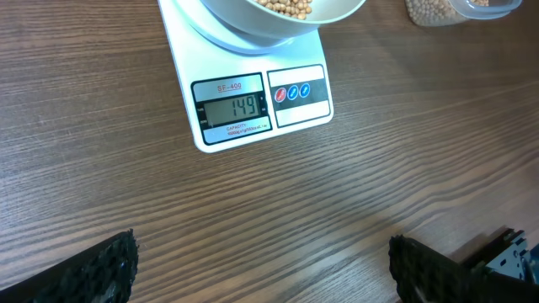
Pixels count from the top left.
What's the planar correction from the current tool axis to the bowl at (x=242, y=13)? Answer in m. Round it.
To line the gripper up with the bowl at (x=242, y=13) in its own frame, it should move 0.02 m to the left and 0.08 m up.
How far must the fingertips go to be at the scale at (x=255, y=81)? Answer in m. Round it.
Roughly 0.19 m.
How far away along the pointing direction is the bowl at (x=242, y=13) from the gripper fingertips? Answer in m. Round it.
0.14 m or so.
